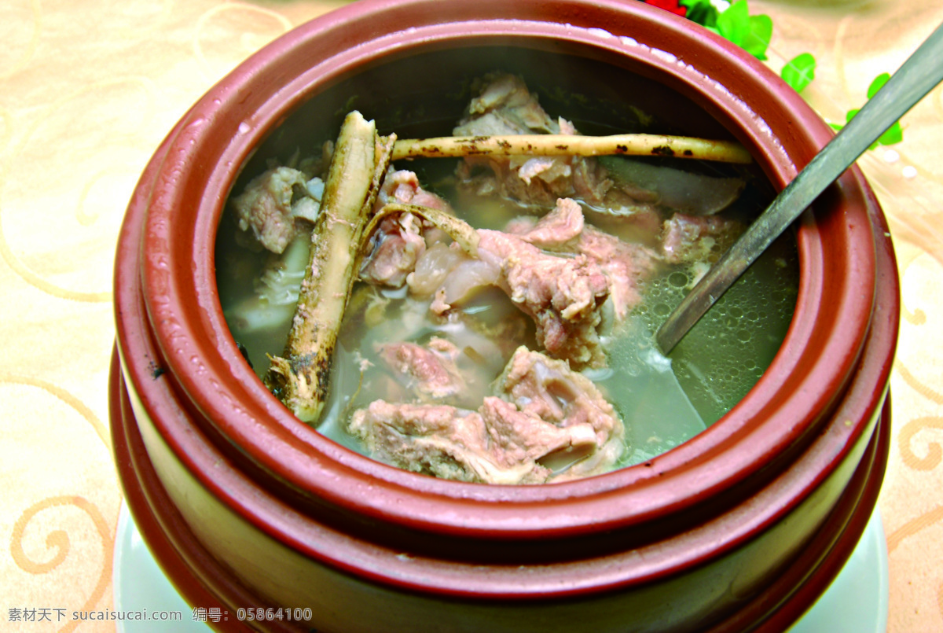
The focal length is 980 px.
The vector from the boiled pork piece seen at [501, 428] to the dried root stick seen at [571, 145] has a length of 4 inches.
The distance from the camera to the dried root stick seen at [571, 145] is 12 inches.
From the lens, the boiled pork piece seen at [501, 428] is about 11 inches away.
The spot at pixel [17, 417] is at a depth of 14 inches.
